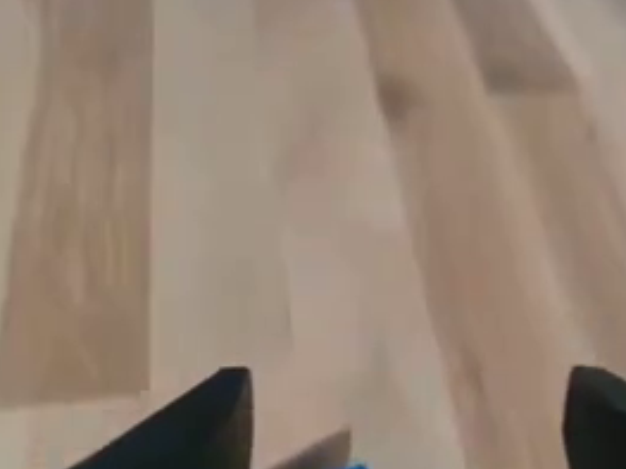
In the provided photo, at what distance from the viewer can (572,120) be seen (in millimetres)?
301

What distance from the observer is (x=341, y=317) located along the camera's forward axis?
243mm

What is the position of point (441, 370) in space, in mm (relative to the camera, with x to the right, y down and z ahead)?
(39, 41, 231)

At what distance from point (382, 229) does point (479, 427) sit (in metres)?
0.078

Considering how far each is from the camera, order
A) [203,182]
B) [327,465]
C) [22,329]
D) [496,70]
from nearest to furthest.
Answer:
[327,465]
[22,329]
[203,182]
[496,70]

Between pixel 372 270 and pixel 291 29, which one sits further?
pixel 291 29

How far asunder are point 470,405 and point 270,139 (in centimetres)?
12.8

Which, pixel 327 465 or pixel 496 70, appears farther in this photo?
pixel 496 70

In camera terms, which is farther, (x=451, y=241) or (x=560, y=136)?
(x=560, y=136)

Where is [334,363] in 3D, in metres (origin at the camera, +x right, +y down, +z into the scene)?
(0.007, 0.039, 0.233)

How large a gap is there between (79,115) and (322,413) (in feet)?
0.516

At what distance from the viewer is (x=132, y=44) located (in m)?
0.332

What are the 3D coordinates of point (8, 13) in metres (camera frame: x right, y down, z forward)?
(-0.132, -0.096, 0.346)

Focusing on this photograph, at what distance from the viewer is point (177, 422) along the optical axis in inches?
3.36

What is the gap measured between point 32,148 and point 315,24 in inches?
5.08

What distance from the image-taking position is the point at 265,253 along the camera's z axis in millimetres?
260

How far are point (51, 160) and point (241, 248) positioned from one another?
0.083 metres

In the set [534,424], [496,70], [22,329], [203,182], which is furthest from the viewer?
[496,70]

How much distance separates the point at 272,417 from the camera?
22.2cm

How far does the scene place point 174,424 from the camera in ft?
0.278

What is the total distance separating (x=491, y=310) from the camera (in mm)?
245

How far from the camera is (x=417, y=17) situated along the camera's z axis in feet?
1.124

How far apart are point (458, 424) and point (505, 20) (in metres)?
0.197
